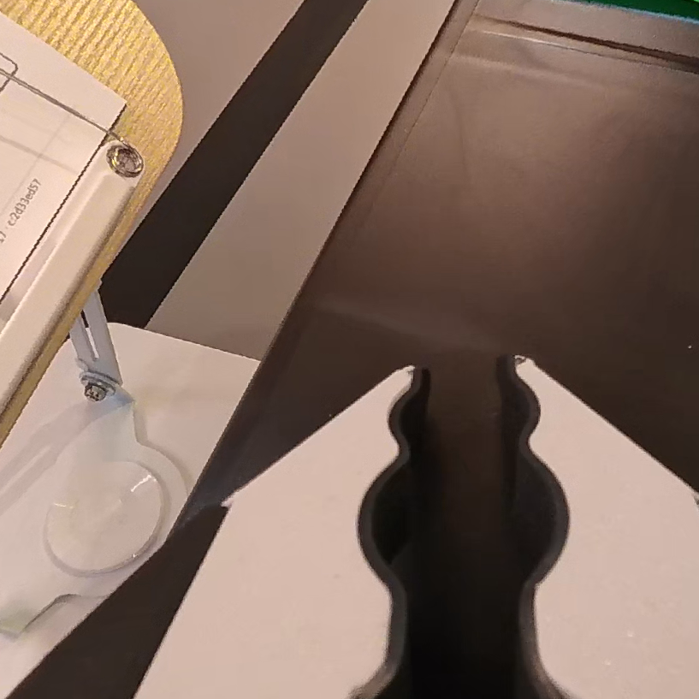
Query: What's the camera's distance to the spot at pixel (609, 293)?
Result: 16.4 centimeters or so.
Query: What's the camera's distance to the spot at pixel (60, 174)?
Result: 27.6 centimeters or so.
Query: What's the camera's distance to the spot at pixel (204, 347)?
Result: 44.2 centimeters or so.
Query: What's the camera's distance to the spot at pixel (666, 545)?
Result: 7.9 centimeters or so.
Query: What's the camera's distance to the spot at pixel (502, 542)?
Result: 13.7 centimeters or so.
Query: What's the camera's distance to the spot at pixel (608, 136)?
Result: 19.0 centimeters or so.
